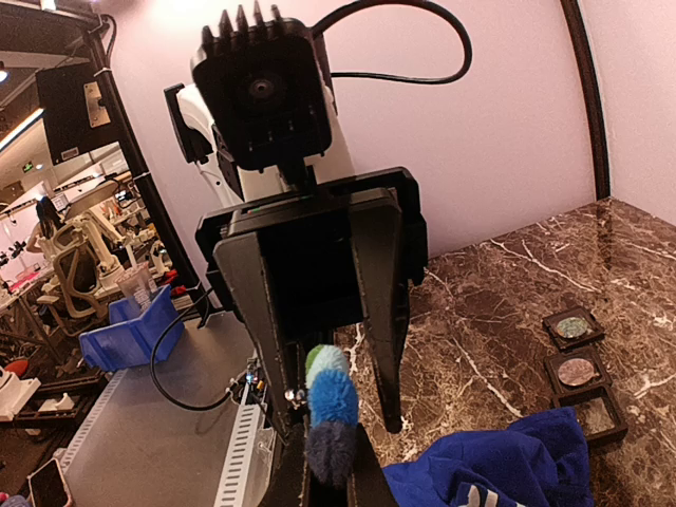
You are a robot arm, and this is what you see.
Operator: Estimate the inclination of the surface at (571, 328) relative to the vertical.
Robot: 86 deg
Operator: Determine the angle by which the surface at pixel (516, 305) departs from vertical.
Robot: 90 deg
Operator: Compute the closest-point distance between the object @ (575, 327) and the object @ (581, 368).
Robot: 14 millimetres
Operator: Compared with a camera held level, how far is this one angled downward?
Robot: 23 deg
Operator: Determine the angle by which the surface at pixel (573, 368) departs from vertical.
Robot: 82 deg
